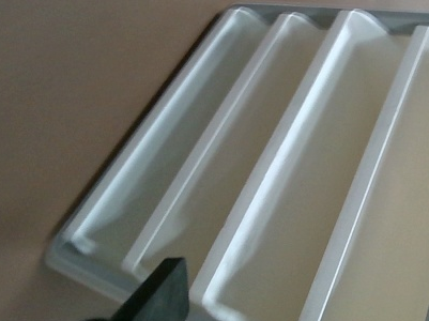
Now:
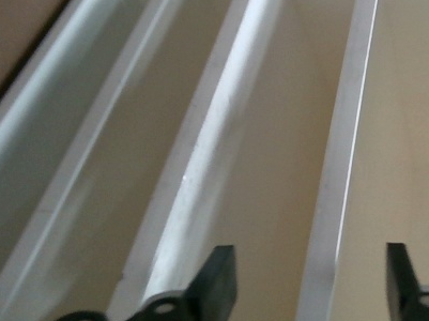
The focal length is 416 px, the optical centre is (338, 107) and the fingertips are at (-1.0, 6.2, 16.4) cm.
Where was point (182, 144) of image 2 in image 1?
[268, 152]
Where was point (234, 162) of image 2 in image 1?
[298, 167]
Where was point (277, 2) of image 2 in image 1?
[346, 57]
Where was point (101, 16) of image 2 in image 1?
[225, 47]
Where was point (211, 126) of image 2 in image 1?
[287, 143]
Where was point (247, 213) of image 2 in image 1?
[301, 203]
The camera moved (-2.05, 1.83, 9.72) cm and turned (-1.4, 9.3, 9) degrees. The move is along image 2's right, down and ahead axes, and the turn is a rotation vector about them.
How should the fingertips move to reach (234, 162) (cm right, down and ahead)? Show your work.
Same point in image 1: (298, 167)
Lens distortion: small
Without the rotation = (298, 167) rotated by (1.4, -9.3, -9) degrees = (238, 169)
Parallax in y = 169 - 162 = 7 px, too small to triangulate
Depth ≈ 20.0 cm
Right of the camera = (x - centre x) * depth / focal length = (234 - 338) * 20.0 / 416 = -5.0 cm
Down from the camera = (y - centre y) * depth / focal length = (162 - 107) * 20.0 / 416 = 2.6 cm
Offset = (right, down, depth) - fingertips = (-5.0, 2.6, 20.0) - (-1.0, 6.2, 16.4) = (-4.0, -3.6, 3.6) cm
Between the fingers? no
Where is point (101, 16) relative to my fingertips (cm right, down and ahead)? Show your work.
Same point in image 1: (225, 47)
Lens distortion: small
Without the rotation = (225, 47) rotated by (1.4, -9.3, -9) degrees = (139, 58)
Parallax in y = 58 - 16 = 42 px
Pixels from centre = 58 - 107 = -49 px
Depth = (focal length * move down - pixels from centre * move ahead) / parallax = (416 * 1.83 - (-49) * 9.72) / 42 = (761.28 - (-476.28)) / 42 = 1237.56 / 42 = 29.5 cm
Right of the camera ≈ -17.0 cm
Down from the camera ≈ -6.5 cm
Offset = (right, down, depth) - fingertips = (-17.0, -6.5, 29.5) - (-1.0, 6.2, 16.4) = (-16.0, -12.7, 13.1) cm
Between the fingers? no
